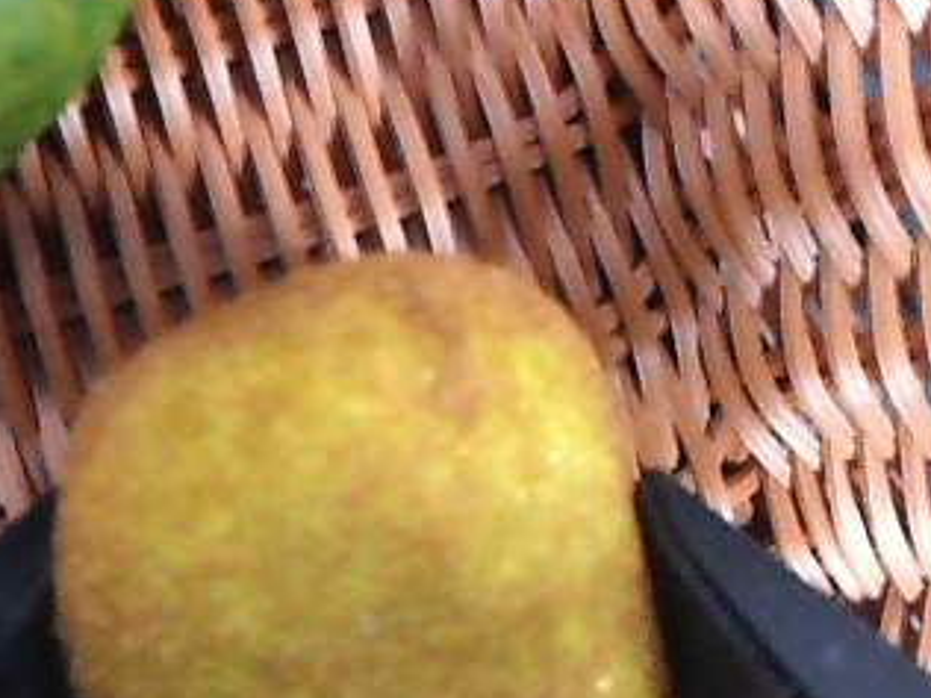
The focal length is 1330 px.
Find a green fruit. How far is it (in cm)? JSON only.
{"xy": [366, 670], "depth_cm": 9.1}
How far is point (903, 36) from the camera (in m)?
0.116
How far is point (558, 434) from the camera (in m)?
0.097
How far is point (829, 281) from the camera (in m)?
0.129
